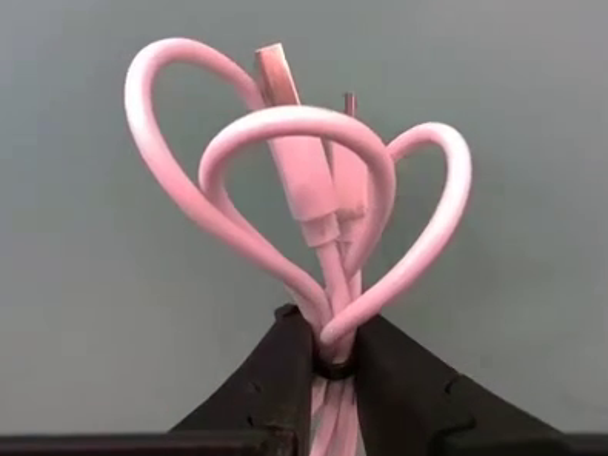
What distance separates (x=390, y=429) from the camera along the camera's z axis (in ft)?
0.255

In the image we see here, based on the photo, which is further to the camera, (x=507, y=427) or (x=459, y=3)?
(x=459, y=3)

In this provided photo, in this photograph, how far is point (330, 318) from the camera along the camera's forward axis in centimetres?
9.2

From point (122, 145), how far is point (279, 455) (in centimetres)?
8.7

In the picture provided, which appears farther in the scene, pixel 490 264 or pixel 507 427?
pixel 490 264

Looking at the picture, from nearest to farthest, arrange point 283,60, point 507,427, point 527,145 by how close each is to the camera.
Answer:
point 507,427
point 283,60
point 527,145

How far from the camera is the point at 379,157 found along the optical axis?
7.8 centimetres

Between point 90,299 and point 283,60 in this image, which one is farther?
point 90,299

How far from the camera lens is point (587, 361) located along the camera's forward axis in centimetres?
13.1

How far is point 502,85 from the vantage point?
107mm

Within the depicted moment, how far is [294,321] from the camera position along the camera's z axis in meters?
0.098

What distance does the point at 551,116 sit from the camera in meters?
0.109

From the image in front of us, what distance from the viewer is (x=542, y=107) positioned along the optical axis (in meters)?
0.109

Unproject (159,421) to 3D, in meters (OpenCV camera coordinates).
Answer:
(-0.041, 0.055, 0.138)

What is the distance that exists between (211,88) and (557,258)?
90mm

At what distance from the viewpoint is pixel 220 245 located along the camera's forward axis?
0.393 feet

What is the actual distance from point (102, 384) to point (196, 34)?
0.311 ft

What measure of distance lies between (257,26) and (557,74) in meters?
0.064

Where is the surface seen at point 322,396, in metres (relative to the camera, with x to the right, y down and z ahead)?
(0.003, 0.033, 0.095)

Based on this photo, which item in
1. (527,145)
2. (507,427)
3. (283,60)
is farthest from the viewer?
(527,145)

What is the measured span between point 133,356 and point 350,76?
0.090 m

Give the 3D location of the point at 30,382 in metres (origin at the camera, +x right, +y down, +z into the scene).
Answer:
(-0.076, 0.043, 0.134)

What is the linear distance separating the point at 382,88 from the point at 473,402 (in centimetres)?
6.8
